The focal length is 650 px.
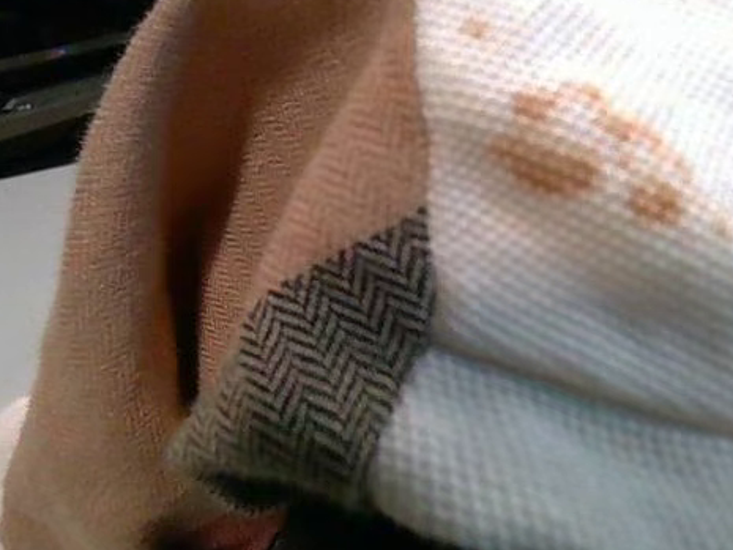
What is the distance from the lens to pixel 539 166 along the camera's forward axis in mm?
54

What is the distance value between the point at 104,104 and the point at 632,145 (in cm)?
5.4

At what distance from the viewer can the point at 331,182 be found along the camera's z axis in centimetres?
6.0

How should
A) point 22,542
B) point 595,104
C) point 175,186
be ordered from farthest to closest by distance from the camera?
point 22,542 > point 175,186 > point 595,104

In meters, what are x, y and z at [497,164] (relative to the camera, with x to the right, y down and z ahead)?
(0.011, -0.010, 0.055)

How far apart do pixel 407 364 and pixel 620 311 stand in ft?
0.063

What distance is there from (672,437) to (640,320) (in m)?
0.012

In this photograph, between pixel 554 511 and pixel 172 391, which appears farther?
pixel 172 391

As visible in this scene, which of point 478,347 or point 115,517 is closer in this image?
point 478,347

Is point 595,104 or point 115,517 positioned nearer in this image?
point 595,104

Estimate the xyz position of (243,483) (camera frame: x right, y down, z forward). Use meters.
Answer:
(-0.013, 0.022, 0.069)

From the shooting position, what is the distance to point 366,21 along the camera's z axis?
6.2 centimetres

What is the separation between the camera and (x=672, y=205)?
0.176 feet

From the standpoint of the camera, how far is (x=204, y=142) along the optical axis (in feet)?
0.245

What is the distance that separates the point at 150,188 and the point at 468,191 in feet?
0.123

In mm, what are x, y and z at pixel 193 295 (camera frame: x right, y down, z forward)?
(-21, 2, 78)

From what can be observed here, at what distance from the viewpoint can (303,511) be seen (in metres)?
0.071

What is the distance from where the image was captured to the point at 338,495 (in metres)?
0.062

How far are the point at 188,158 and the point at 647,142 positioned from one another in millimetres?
49

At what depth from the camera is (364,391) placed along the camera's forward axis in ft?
0.190

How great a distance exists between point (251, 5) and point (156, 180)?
22 mm

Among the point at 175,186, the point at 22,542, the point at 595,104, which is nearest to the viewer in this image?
the point at 595,104

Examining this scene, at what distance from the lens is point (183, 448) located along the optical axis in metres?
0.069
